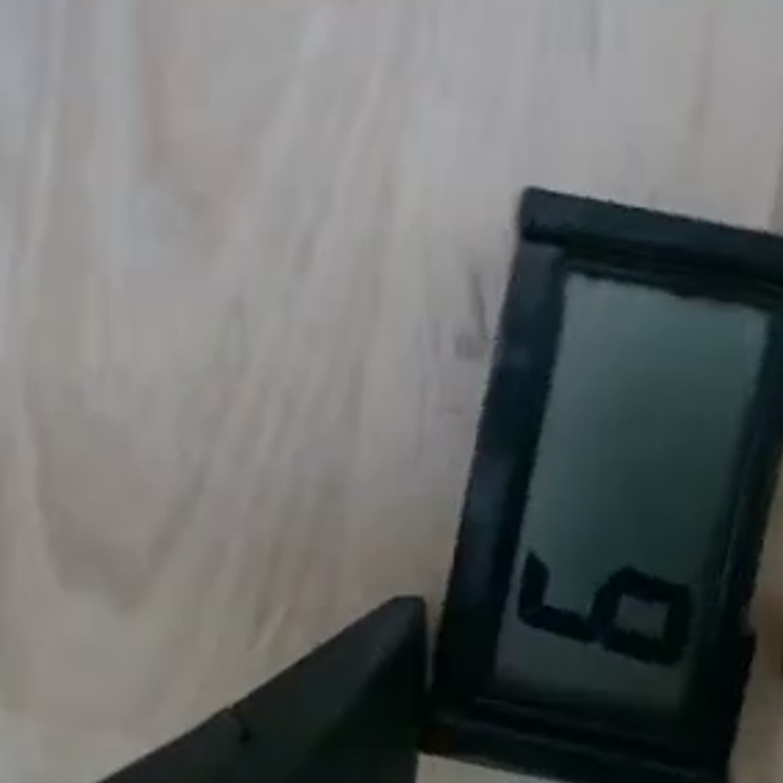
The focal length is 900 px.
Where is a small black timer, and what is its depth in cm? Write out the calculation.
Pixel: (637, 529)
Edges: (572, 781), (683, 216)
Apparent size = sqrt((683 - 572)**2 + (781 - 216)**2) = 576 px
Real size ~ 5.5 cm
Depth = focal length * real size / apparent size = 900 * 5.5 / 576 = 8.6 cm
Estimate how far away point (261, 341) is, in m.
0.101
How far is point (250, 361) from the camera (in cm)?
10.2
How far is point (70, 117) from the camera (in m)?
0.101
